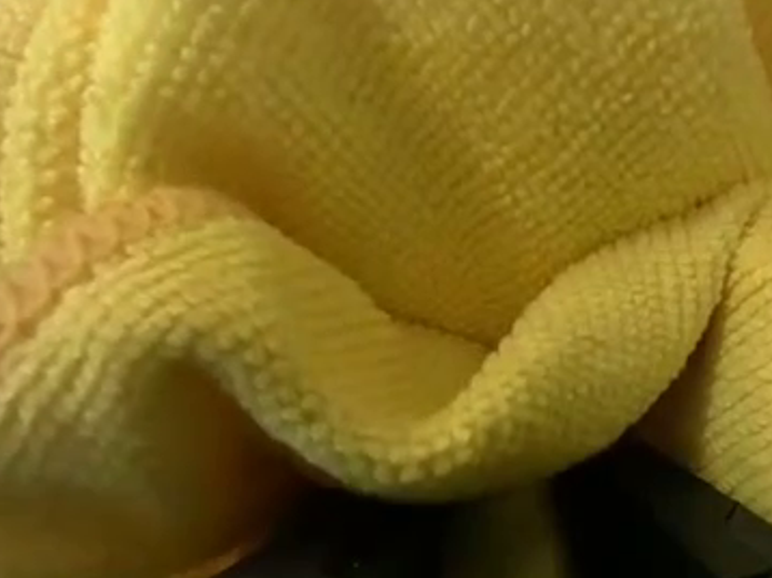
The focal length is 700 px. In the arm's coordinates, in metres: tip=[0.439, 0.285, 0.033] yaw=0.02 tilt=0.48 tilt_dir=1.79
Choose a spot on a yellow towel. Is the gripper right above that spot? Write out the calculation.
Yellow towel: pixel (406, 216)
Spot straight below the gripper: (516, 452)
Gap right in the picture: about -0.010 m
Gap up in the picture: about 0.028 m
Picture right, in the arm's axes = (cos(yaw), sin(yaw)) = (cos(0.02), sin(0.02)) = (1.000, 0.020)
Picture up, in the arm's axes = (-sin(yaw), cos(yaw)) = (-0.020, 1.000)
Move = gap right * picture right + gap up * picture up = -0.010 * (1.000, 0.020) + 0.028 * (-0.020, 1.000) = (-0.011, 0.028) m
Goal = tip + move = (0.439, 0.285) + (-0.011, 0.028) = (0.428, 0.313) m
Length of the move = sqrt((-0.011)^2 + 0.028^2) = 0.030 m
Lined up (within 0.02 m)? 0.030 >= 0.02, so no
